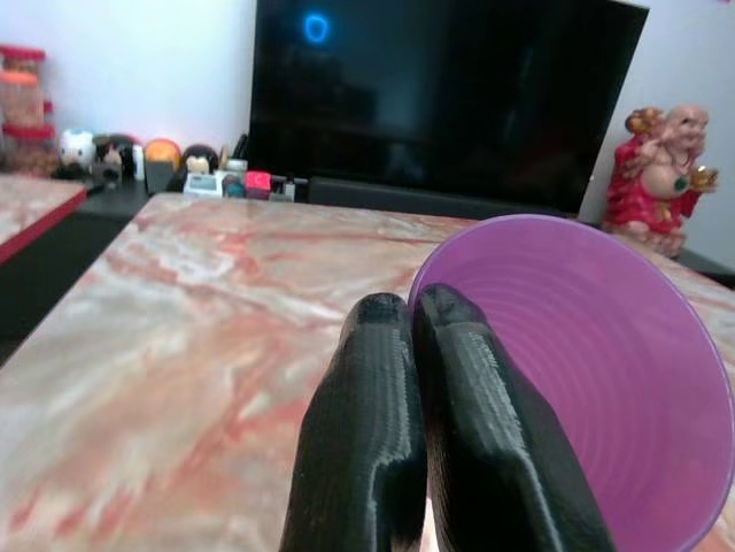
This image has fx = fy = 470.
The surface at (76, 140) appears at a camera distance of 1268 mm.
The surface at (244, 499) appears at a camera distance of 248 mm.
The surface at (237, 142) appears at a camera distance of 1438 mm.
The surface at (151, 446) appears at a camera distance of 272 mm.
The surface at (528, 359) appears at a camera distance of 147 mm.
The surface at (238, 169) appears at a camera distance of 1354 mm.
